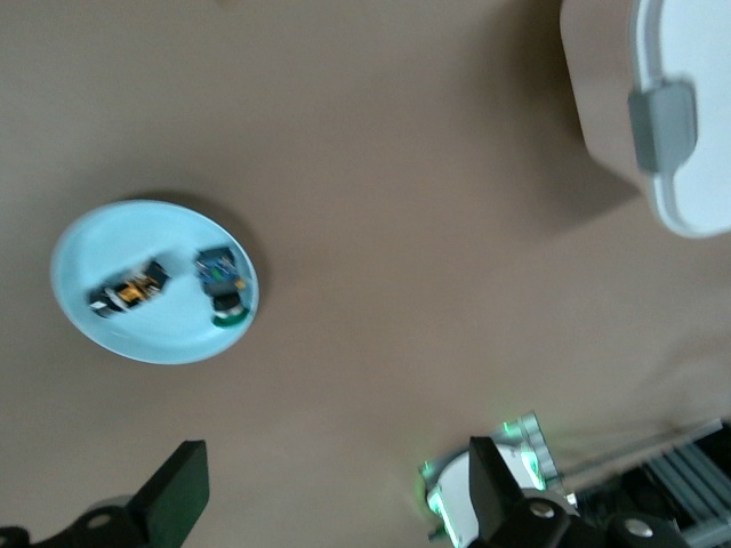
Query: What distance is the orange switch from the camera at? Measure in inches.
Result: around 16.2 inches
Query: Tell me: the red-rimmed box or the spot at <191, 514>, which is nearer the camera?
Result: I can't answer that: there isn't a red-rimmed box in the photo.
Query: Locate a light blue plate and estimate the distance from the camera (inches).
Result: <160, 341>, 19.1 inches
